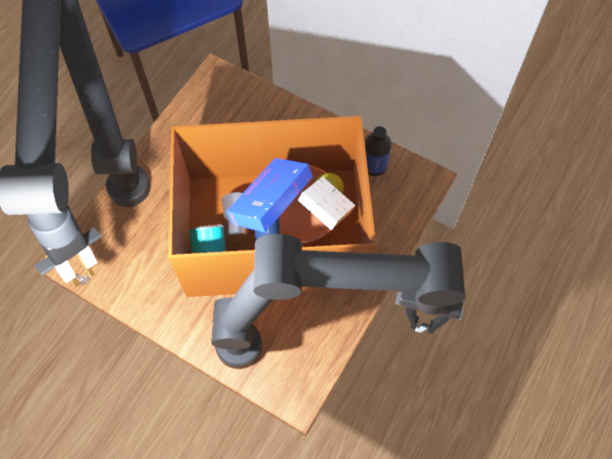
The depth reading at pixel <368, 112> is 2.24 m.
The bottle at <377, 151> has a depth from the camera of 1.62 m.
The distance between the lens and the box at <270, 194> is 1.46 m.
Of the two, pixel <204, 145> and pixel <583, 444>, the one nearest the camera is pixel <204, 145>.
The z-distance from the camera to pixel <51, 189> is 1.06 m.
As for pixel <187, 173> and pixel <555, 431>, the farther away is pixel <555, 431>.
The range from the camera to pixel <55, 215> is 1.12 m.
